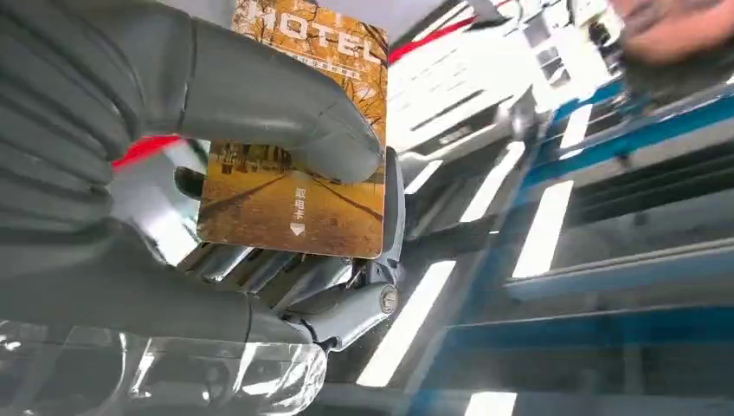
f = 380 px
Camera distance of pixel [709, 323] in feet? Answer: 5.5
Estimate the camera's range to pixel [661, 329]. [feet] Answer: 5.9
Find the depth of pixel [480, 330]. [feet] Answer: 7.8
I'd like to know which is nearer the camera: pixel [692, 261] or pixel [559, 282]. Answer: pixel [692, 261]
